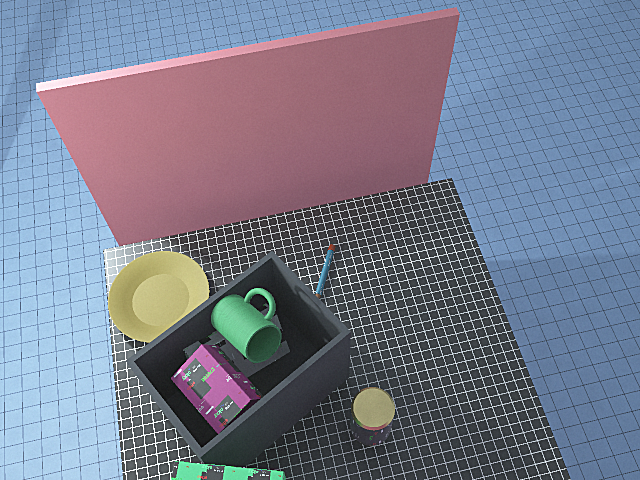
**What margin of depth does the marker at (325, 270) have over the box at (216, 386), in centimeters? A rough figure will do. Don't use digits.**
Thirty-one centimetres

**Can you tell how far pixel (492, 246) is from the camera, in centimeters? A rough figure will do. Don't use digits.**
Two hundred twenty-six centimetres

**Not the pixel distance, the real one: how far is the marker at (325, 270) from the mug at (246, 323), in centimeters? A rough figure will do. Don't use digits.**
Thirty-four centimetres

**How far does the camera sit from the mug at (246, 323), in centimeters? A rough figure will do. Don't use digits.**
One hundred thirteen centimetres

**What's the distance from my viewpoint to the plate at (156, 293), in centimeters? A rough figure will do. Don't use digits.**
One hundred forty-three centimetres

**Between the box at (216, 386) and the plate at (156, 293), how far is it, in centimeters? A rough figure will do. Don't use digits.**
Thirty-seven centimetres

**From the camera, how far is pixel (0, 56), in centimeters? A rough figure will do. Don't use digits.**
Two hundred seventy-two centimetres

